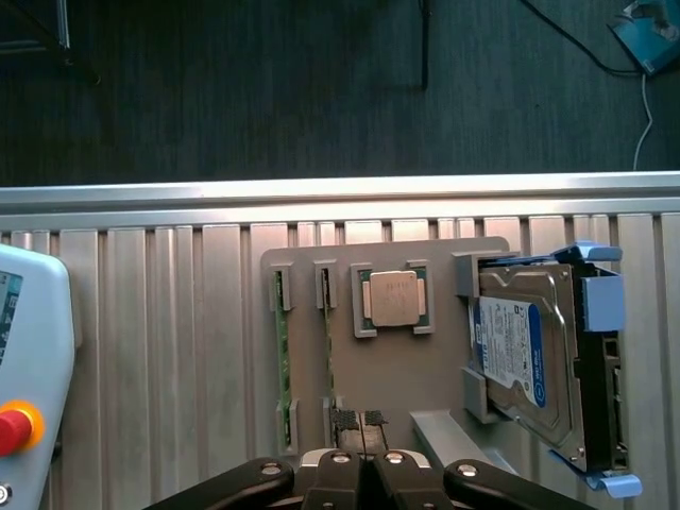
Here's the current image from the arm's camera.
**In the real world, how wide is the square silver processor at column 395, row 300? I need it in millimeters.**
Probably around 47 mm.

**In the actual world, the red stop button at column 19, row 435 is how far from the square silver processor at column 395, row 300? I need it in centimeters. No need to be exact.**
Approximately 28 cm.

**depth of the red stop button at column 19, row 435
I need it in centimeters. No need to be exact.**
It's 29 cm away.

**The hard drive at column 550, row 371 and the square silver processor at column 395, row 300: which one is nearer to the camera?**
Going with the hard drive.

